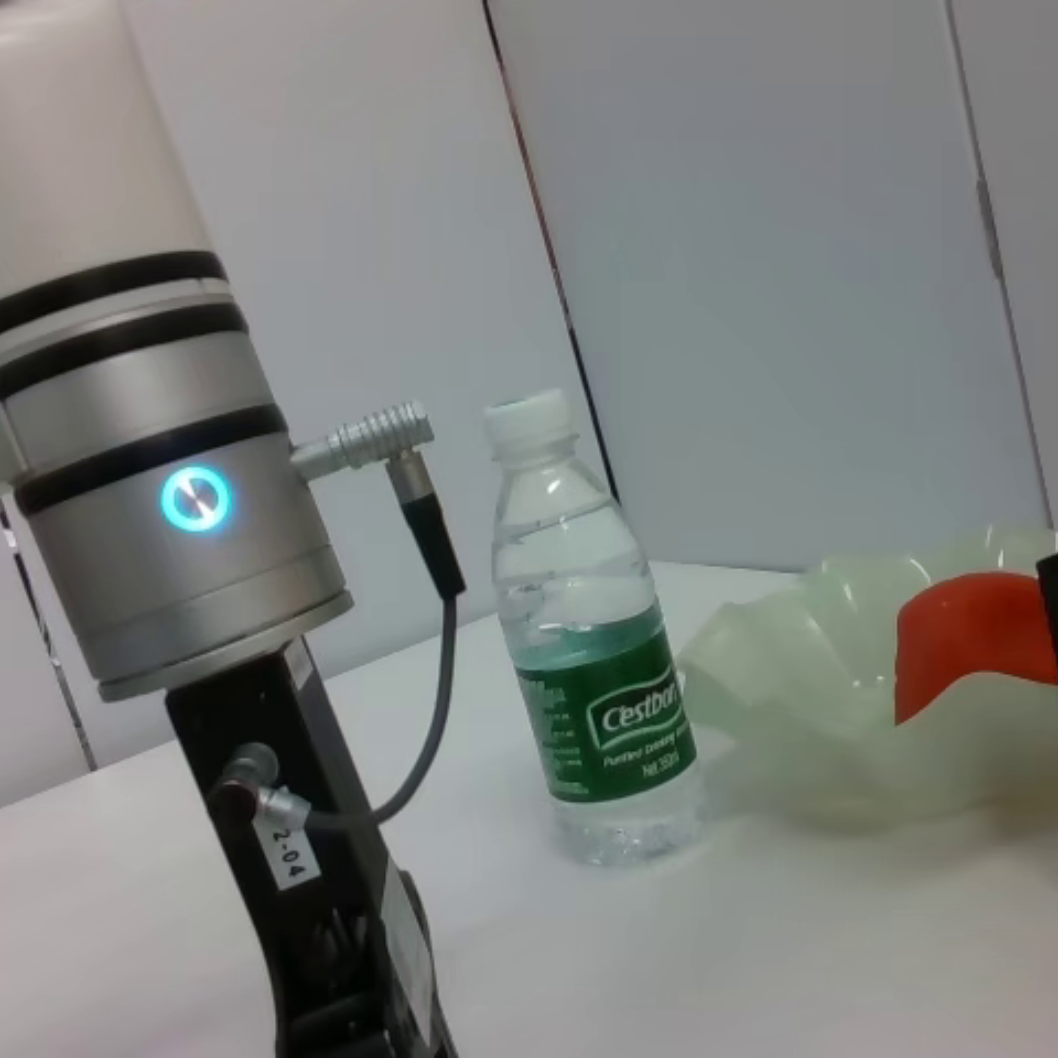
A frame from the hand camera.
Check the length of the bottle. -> 6.9 in.
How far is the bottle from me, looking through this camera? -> 19.0 in.
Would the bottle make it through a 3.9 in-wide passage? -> Yes.
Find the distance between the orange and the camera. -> 18.6 in.
